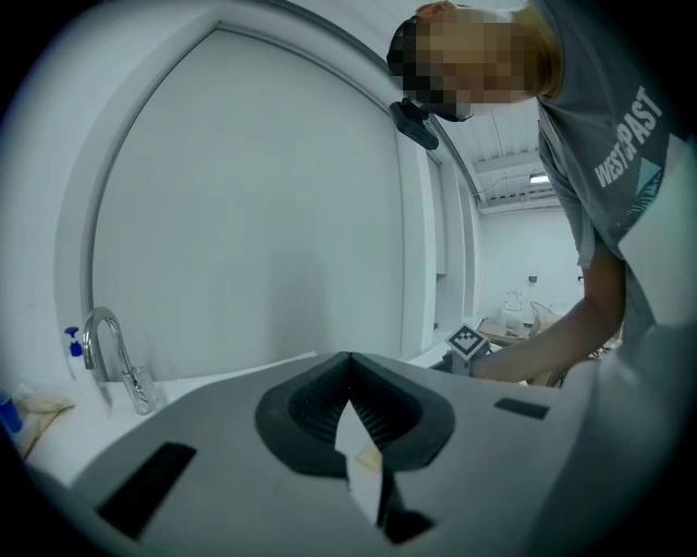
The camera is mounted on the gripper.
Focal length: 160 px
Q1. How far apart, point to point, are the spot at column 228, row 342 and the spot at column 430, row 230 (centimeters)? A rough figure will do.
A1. 129

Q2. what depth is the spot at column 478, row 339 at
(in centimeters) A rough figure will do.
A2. 26

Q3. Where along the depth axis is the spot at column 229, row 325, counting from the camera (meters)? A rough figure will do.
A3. 0.48

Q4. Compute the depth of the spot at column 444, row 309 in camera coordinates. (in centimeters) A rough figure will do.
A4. 169

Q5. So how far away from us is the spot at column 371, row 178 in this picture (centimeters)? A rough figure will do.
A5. 92

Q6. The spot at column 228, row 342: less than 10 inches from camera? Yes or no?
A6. no

